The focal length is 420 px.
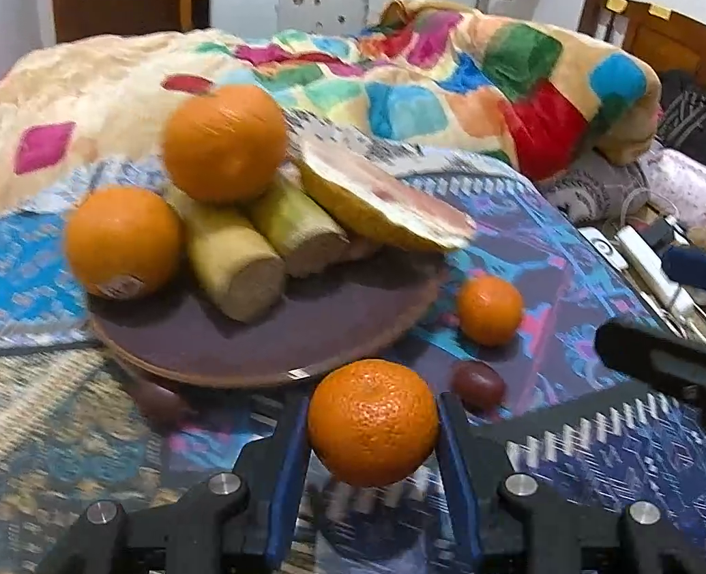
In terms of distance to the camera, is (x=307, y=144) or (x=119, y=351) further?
(x=307, y=144)

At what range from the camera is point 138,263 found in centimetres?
16.9

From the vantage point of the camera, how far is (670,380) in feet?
0.300

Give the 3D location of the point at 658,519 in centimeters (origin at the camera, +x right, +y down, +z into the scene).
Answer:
(5.7, 4.4, 5.4)

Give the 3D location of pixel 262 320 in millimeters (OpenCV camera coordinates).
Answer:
(-42, 15, 192)

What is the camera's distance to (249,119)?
0.175 m

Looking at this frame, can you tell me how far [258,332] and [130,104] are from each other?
0.463 m

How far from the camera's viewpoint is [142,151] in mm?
433

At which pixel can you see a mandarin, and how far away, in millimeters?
(374, 422), 100 millimeters

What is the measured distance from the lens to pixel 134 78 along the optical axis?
54.9 cm

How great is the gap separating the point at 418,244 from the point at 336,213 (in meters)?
0.044

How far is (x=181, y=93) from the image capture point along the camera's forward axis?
0.506 m

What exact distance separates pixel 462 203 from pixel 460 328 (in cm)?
12.2

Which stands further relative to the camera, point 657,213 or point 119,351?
point 657,213

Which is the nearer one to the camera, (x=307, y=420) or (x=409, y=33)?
(x=307, y=420)

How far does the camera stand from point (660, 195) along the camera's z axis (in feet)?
2.366

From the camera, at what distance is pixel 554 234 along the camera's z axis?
267mm

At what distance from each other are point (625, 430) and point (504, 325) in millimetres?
80
